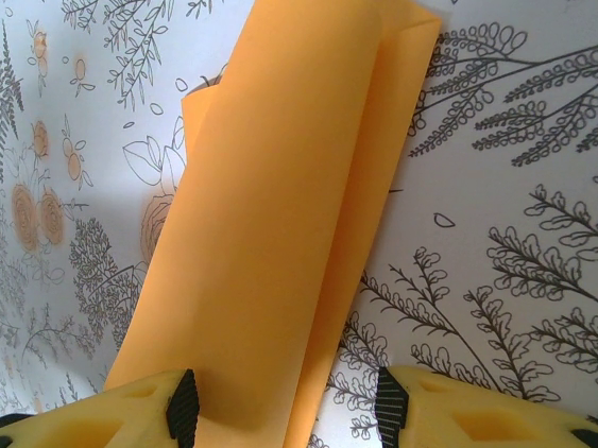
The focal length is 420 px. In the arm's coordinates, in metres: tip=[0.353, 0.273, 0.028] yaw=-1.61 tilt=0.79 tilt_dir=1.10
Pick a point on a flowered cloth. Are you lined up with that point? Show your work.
Flowered cloth: at (493, 241)
Where the gripper would land, going straight down: (294, 383)
Offset right in the picture: about 0.037 m
Offset up in the picture: about 0.034 m
Picture right, in the arm's axes = (cos(yaw), sin(yaw)) = (cos(-1.61), sin(-1.61)) = (-0.039, -0.999)
Picture up, in the arm's axes = (-sin(yaw), cos(yaw)) = (0.999, -0.039)
Move = offset right * picture right + offset up * picture up = 0.037 * (-0.039, -0.999) + 0.034 * (0.999, -0.039) = (0.033, -0.038) m
New position = tip + move = (0.353, 0.273) + (0.033, -0.038) = (0.386, 0.235) m
Distance to move = sqrt(0.033^2 + (-0.038)^2) = 0.050 m
Lined up (within 0.02 m)? 0.050 >= 0.02, so no
